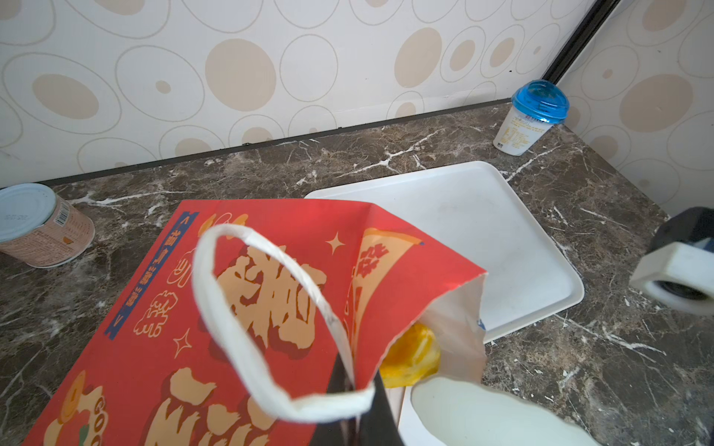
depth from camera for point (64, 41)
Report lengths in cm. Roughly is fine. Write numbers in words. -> thirty centimetres
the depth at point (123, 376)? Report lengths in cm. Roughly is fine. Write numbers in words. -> sixteen centimetres
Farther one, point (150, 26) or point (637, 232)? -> point (637, 232)
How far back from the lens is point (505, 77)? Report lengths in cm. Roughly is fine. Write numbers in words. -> sixty-three centimetres
